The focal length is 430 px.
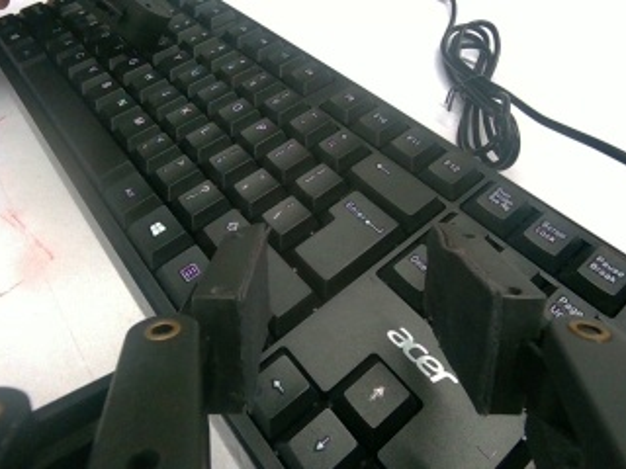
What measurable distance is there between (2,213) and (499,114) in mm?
219

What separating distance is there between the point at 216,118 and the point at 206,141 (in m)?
0.020

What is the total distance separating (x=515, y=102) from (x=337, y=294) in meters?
0.117

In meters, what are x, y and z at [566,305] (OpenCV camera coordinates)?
(0.074, 0.021, 0.125)

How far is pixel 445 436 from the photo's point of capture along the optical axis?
0.359ft

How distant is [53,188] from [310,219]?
12.7 centimetres

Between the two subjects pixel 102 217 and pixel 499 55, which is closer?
pixel 102 217

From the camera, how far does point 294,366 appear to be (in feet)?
0.394

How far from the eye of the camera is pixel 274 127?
0.178 m

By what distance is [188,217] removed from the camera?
154mm

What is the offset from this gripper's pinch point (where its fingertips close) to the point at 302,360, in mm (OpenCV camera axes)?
(-11, 30, 10)

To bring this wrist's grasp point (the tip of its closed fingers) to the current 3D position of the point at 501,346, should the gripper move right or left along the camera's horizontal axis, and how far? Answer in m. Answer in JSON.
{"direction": "right", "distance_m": 0.024}

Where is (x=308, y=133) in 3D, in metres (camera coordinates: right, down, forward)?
(-0.002, -0.041, 0.174)

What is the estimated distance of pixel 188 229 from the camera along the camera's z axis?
0.155 meters

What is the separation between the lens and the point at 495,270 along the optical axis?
0.258 ft

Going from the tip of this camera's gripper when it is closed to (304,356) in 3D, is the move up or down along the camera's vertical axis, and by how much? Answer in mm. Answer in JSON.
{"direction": "down", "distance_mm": 29}

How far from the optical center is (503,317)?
0.071 metres

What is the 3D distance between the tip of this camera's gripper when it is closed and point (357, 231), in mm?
33

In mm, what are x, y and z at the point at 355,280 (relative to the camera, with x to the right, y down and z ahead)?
(13, 15, 137)

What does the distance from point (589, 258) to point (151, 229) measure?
0.477 feet

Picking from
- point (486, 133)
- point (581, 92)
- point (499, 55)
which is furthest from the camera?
point (499, 55)

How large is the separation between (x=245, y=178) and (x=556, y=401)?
0.407 ft

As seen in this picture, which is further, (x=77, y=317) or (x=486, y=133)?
(x=486, y=133)

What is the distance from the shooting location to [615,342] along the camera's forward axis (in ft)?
0.210

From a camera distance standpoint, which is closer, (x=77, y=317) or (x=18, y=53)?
(x=77, y=317)

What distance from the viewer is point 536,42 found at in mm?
251

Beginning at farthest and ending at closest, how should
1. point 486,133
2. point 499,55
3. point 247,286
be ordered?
point 499,55 → point 486,133 → point 247,286
